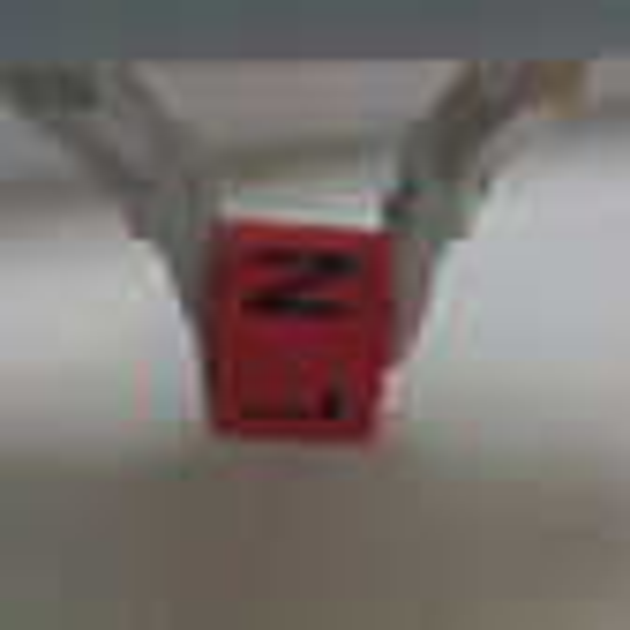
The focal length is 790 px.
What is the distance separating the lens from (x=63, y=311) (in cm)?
20.7

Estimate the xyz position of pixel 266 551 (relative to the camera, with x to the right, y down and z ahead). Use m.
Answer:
(-0.012, 0.052, 0.174)

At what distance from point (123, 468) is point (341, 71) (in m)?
0.134

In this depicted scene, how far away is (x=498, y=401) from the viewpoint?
7.92 inches

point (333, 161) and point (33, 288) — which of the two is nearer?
point (33, 288)

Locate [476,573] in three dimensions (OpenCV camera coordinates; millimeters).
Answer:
(34, 57, 174)

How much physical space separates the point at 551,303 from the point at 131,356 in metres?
0.115

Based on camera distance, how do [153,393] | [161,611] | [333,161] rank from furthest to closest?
[333,161] → [153,393] → [161,611]

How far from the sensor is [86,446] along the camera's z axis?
18.5 cm

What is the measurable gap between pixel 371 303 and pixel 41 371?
8.5 cm

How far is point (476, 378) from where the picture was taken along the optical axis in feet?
0.671

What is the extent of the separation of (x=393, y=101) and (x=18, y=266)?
0.408ft

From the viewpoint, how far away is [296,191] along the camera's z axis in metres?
0.246

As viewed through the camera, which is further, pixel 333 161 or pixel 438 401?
pixel 333 161

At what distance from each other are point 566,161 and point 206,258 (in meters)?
0.139

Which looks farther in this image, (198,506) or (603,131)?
(603,131)

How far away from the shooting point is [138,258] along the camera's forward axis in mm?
219

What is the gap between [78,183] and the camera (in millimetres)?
233

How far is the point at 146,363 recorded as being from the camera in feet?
0.655

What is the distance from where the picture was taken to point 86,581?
0.167 m

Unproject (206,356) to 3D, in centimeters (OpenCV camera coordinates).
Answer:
(-2.5, 0.9, 17.1)

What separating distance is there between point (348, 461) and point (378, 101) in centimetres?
12.2

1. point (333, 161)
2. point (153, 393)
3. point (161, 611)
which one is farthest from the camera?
point (333, 161)
